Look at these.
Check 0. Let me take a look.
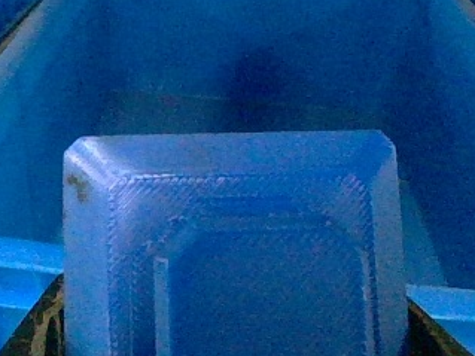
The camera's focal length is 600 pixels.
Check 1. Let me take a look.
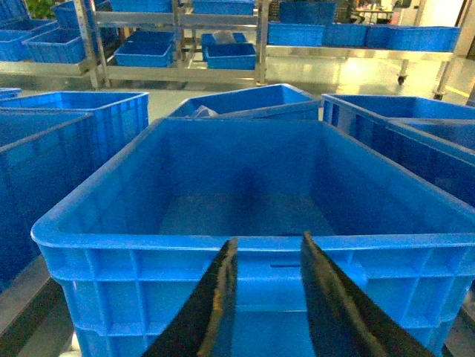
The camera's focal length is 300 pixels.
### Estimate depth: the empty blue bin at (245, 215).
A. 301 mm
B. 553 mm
B

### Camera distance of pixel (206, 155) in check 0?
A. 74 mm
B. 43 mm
A

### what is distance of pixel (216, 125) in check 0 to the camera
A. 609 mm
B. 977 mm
A

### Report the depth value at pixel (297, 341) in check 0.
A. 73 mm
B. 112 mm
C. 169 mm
A

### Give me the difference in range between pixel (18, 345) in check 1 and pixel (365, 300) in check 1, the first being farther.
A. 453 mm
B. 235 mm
B

